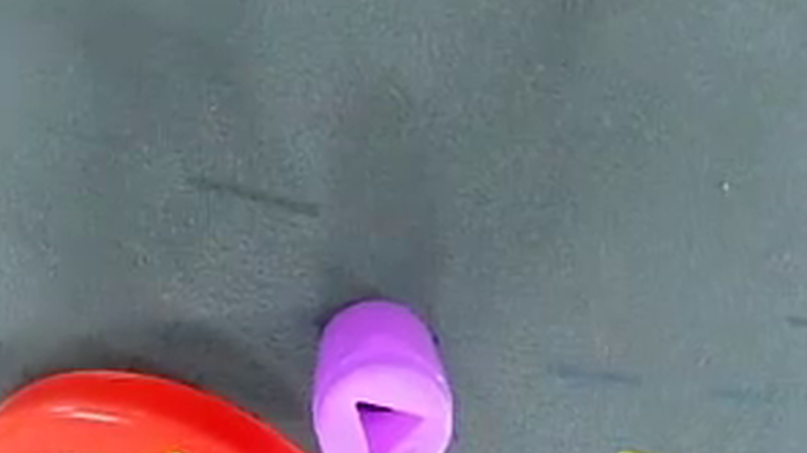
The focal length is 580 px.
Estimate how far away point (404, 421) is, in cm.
12.3
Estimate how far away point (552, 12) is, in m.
0.165
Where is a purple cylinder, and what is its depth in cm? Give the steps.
Position in the image: (380, 397)
Endpoints: (314, 392), (451, 392)
Size in the image = 451 - 314 = 137 px
True size ≈ 2.9 cm
Distance = focal length · true size / size in the image = 580 · 2.9 / 137 = 12.3 cm
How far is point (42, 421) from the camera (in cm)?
14.5
